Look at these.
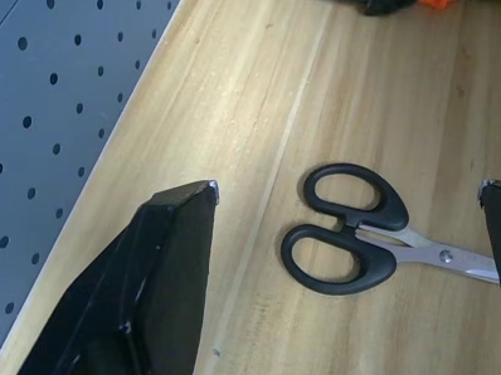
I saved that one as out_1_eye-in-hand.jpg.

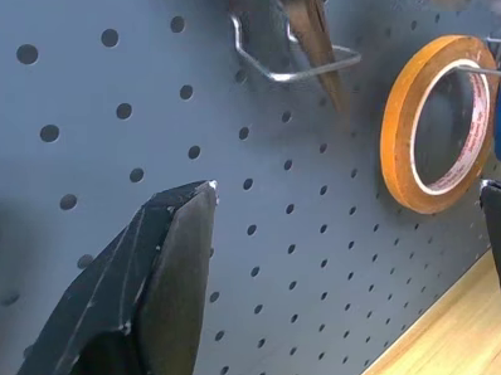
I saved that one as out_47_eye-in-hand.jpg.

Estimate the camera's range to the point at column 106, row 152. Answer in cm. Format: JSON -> {"result_cm": 18.3}
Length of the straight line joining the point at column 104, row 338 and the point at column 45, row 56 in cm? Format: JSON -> {"result_cm": 11.7}
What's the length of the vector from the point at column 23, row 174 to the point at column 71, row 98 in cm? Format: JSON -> {"result_cm": 2.8}
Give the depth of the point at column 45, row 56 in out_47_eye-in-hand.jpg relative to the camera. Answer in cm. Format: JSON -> {"result_cm": 15.7}
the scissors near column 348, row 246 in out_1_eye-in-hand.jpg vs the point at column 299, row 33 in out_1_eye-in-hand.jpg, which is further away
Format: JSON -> {"result": "point at column 299, row 33 in out_1_eye-in-hand.jpg"}
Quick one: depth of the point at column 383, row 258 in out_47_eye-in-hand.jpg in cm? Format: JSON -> {"result_cm": 34.3}
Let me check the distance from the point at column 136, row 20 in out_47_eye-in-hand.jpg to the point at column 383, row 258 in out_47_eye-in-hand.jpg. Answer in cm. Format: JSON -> {"result_cm": 24.2}
